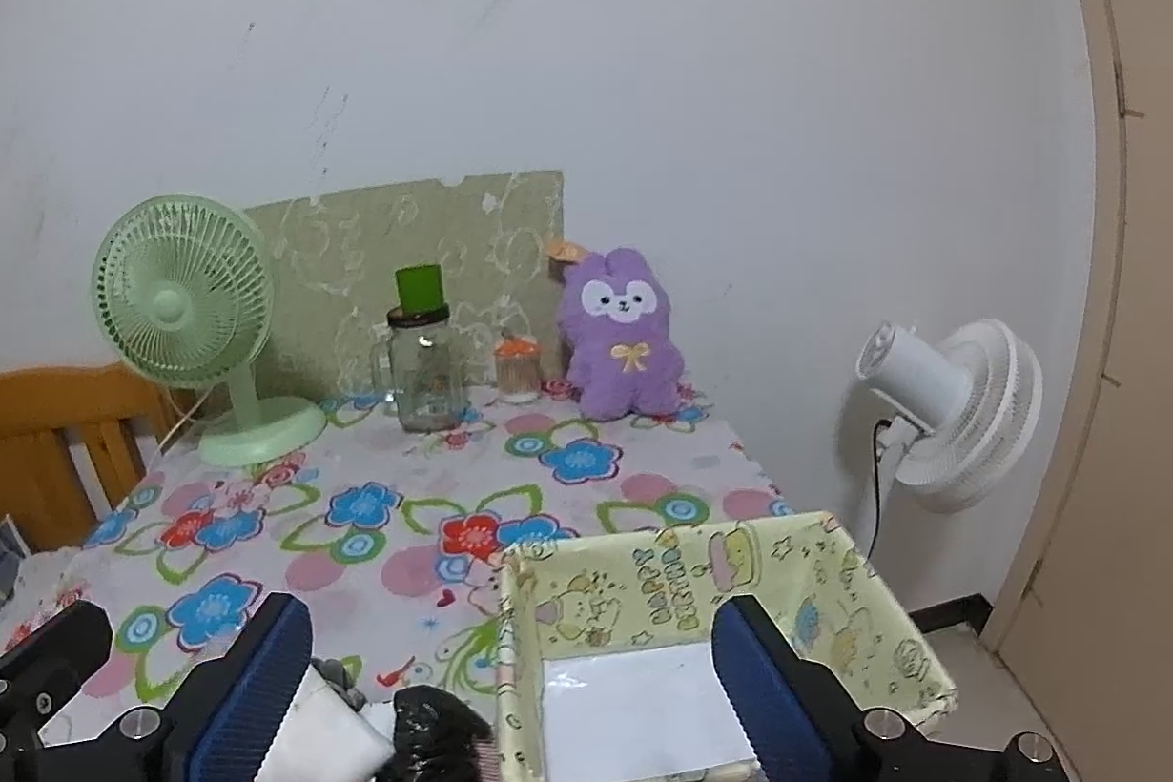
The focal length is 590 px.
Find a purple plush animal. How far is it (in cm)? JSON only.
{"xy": [612, 314], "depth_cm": 66.1}
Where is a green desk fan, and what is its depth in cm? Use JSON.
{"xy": [183, 279], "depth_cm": 50.2}
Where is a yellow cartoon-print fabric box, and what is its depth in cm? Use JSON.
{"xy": [639, 589], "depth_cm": 31.8}
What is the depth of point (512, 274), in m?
0.743
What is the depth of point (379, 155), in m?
0.665
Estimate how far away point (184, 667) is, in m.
0.359
